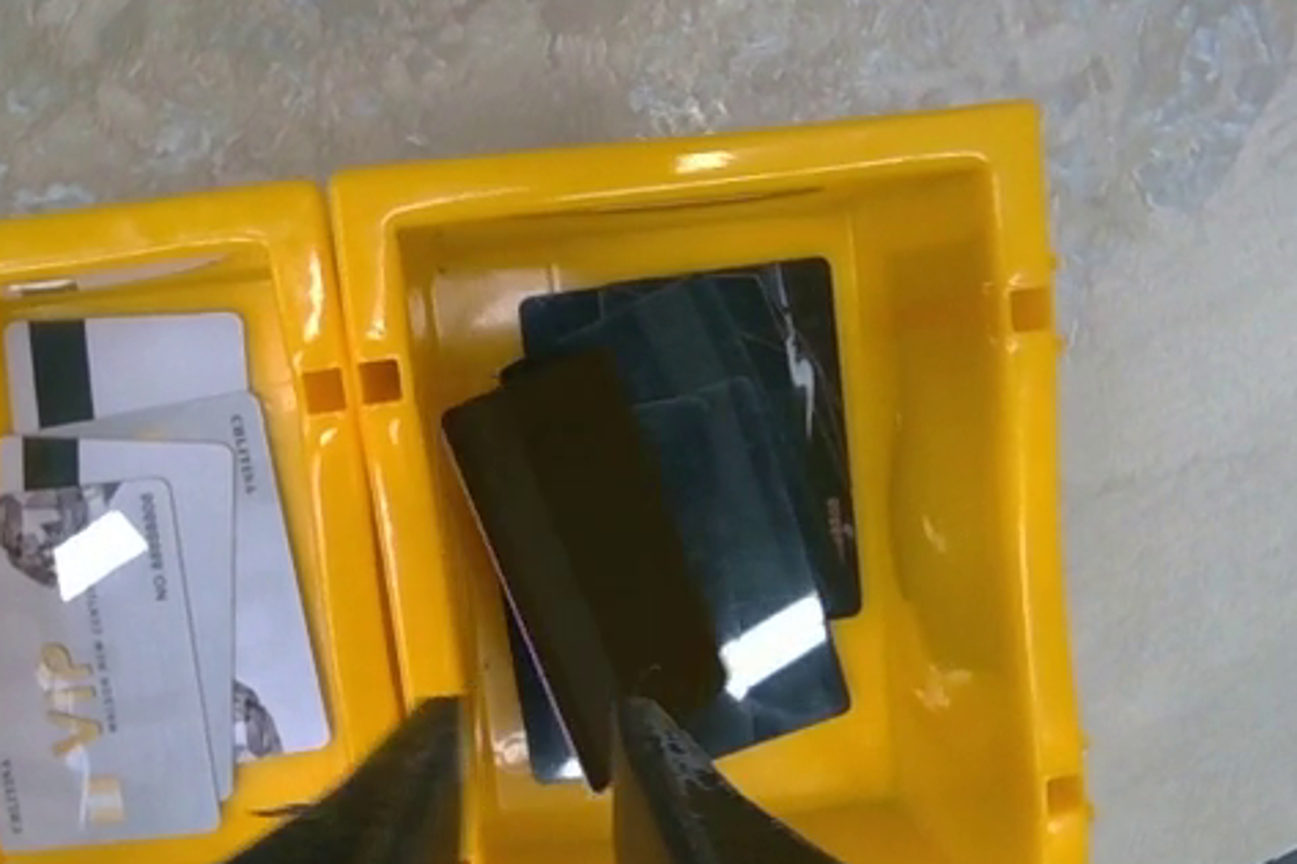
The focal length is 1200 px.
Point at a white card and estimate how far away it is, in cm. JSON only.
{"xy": [64, 558], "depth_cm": 27.3}
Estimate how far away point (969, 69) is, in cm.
27.4
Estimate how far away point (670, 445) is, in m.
0.276
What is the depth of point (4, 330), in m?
0.266
